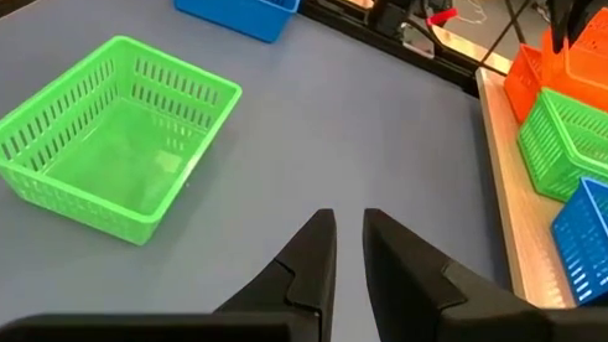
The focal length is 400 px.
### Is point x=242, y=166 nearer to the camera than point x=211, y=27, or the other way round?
Point x=242, y=166

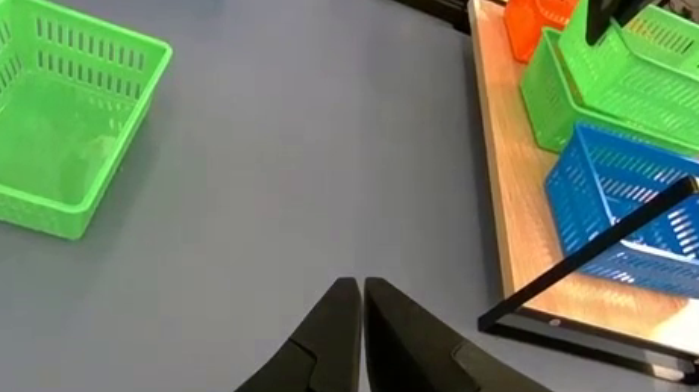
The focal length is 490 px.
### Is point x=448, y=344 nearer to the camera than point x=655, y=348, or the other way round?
Point x=448, y=344

